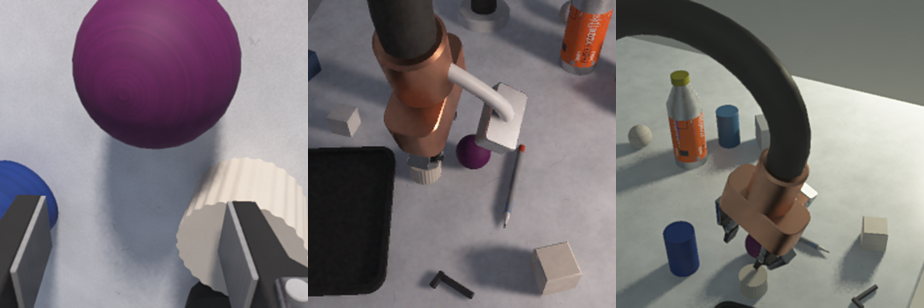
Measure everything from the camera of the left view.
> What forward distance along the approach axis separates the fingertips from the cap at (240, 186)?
About 0.5 inches
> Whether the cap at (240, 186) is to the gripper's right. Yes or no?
Yes
